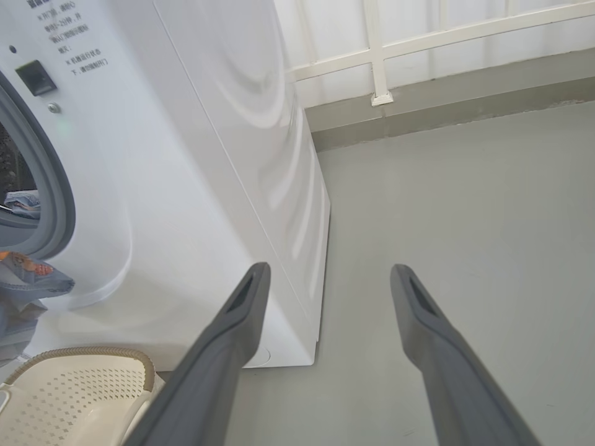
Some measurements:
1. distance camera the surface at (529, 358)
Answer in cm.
about 35.7 cm
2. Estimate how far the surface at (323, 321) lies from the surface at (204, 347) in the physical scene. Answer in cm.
about 45.9 cm
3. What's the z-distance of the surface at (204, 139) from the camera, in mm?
about 247 mm
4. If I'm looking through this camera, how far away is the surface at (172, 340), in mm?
about 420 mm
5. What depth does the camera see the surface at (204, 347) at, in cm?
about 6.7 cm
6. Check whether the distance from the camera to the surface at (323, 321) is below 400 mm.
no
